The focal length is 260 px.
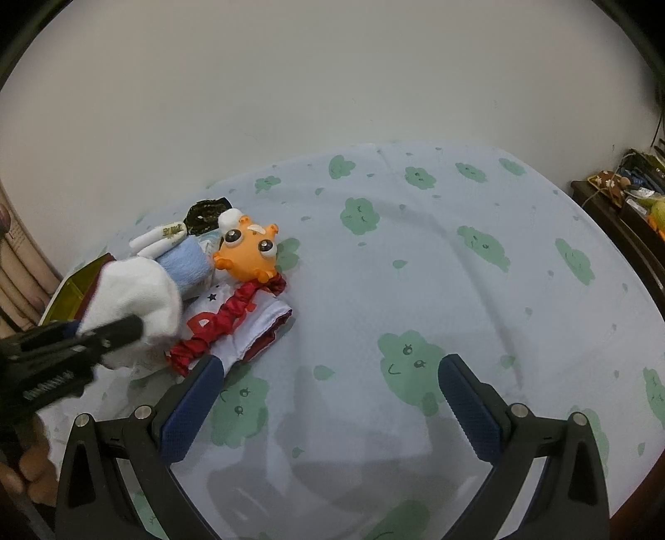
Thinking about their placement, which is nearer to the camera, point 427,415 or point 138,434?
point 138,434

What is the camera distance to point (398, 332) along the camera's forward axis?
182 millimetres

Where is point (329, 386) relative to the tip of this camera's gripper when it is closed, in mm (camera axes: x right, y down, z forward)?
(-3, 34, 35)

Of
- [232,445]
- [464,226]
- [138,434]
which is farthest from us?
[464,226]

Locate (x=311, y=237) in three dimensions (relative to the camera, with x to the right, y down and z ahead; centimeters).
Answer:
(-2.2, -4.9, 28.2)

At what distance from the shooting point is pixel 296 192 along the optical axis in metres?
0.362

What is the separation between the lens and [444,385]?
0.316 ft

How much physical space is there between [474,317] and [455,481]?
4.78 inches

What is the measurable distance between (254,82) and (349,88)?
0.546 feet

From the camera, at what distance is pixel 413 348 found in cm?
17.1

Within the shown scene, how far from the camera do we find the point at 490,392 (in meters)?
0.071

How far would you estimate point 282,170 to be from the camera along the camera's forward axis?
1.386 feet

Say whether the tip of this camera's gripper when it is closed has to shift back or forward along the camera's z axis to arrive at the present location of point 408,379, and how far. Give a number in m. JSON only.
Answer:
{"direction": "forward", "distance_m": 0.027}

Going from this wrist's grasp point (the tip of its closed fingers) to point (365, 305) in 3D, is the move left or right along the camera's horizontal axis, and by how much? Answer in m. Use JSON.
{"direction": "right", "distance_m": 0.026}

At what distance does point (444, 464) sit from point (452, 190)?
310 millimetres

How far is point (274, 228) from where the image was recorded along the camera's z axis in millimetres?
254

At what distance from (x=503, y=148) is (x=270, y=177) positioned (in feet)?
1.653

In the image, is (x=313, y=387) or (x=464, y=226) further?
(x=464, y=226)

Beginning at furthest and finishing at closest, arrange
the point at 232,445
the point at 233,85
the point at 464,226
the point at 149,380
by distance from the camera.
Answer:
the point at 233,85 > the point at 464,226 > the point at 149,380 > the point at 232,445

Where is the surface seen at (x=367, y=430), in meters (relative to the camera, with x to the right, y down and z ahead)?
(0.022, 0.092, 0.139)

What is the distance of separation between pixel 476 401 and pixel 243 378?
163 mm

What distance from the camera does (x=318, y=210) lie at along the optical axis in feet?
1.036

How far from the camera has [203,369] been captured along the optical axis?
0.289 feet

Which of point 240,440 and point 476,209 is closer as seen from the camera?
point 240,440

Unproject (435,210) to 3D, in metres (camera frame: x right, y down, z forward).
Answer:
(0.122, -0.083, 0.275)

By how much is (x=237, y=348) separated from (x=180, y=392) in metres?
0.103

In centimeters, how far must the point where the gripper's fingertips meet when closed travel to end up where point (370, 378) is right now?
5.1
